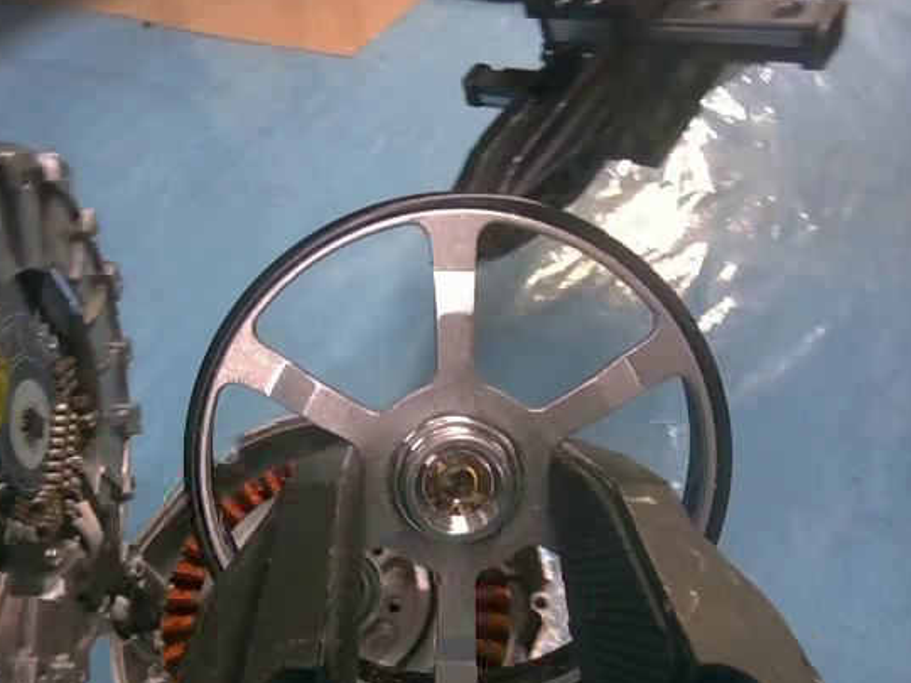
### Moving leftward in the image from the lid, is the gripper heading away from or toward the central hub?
away from

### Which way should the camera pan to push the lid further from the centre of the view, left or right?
right

